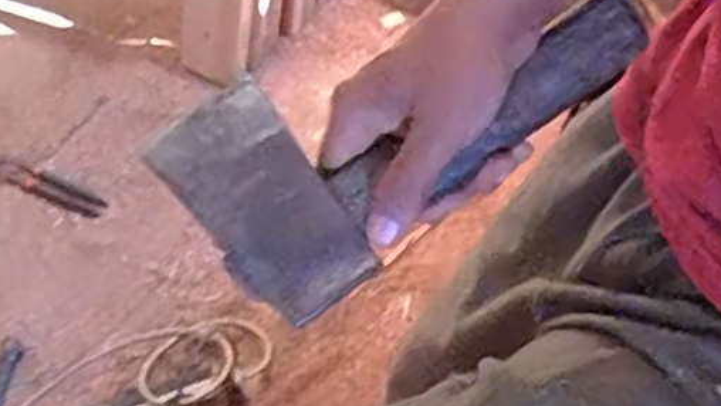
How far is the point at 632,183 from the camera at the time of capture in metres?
0.499

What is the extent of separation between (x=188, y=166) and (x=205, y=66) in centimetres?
118.6

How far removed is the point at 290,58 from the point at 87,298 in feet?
1.747

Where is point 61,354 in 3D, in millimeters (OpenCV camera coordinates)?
(-424, 217, 1387)

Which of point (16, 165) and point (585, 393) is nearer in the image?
point (585, 393)

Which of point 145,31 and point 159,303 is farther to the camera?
point 145,31

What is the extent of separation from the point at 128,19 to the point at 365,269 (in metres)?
1.462

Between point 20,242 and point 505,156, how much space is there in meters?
1.189

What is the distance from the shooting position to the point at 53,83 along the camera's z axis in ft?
5.569

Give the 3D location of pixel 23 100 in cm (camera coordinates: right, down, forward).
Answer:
(-56.9, -17.3, 167.0)

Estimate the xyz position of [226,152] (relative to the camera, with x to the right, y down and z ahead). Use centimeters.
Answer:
(-6.3, -2.4, 46.0)

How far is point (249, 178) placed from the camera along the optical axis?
0.458m

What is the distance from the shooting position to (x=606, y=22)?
1.539 ft

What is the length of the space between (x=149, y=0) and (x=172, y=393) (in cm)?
84.8

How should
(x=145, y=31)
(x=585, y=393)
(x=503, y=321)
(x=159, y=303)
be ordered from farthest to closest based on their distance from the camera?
(x=145, y=31) → (x=159, y=303) → (x=503, y=321) → (x=585, y=393)

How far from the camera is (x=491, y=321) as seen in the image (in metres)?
0.569

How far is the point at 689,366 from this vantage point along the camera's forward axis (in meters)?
0.406

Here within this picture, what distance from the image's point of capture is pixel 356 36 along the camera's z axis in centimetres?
172.6

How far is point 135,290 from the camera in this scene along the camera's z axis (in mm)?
1448

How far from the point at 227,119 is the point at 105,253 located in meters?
1.085

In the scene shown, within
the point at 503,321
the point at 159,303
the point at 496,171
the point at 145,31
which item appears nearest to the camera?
the point at 496,171

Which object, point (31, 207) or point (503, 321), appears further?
point (31, 207)

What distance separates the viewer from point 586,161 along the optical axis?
1.860 feet
